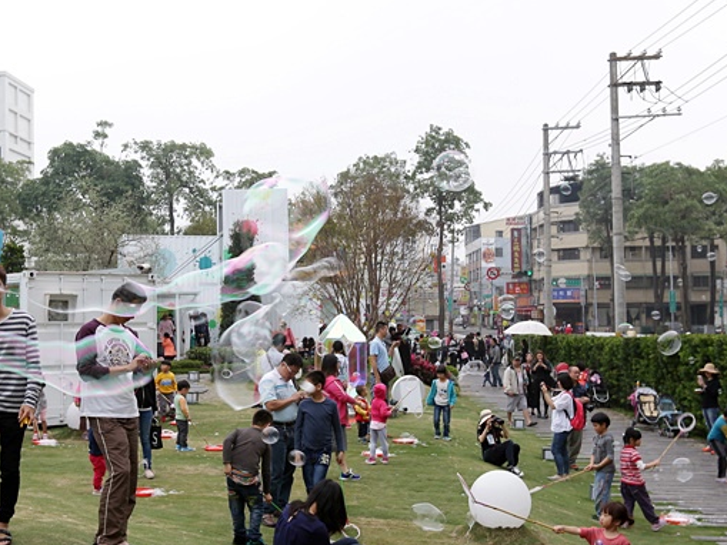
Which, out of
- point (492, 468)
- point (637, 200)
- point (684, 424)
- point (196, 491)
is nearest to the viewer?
point (196, 491)

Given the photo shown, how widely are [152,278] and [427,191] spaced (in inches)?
857

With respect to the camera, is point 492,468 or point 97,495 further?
point 492,468

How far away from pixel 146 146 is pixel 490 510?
223 ft

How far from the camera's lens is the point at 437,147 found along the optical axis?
39332 mm

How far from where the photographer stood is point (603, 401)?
1077 inches

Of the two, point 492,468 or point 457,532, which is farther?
point 492,468

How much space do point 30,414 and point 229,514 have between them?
5.07 metres

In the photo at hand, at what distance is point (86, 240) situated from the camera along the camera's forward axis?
47965 millimetres

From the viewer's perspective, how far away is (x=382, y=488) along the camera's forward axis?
1321 centimetres

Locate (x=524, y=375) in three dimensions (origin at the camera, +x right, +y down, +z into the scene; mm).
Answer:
(4338, 2797, 25493)

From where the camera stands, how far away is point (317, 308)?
38831 mm

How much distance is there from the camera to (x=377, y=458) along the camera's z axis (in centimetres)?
1571

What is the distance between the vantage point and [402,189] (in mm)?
34282

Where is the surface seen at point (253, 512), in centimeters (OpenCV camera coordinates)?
(-104, 229, 881)

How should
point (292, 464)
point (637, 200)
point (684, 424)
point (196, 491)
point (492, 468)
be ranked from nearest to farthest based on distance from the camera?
1. point (292, 464)
2. point (196, 491)
3. point (492, 468)
4. point (684, 424)
5. point (637, 200)

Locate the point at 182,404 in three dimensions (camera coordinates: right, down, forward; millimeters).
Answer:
(-3041, 2214, 15542)

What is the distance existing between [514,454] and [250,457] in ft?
25.6

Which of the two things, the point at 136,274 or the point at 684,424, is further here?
the point at 684,424

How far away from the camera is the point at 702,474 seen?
16.6 m

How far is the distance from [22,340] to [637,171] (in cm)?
7602

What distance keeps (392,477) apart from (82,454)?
4.86 metres

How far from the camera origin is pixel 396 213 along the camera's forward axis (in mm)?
33925
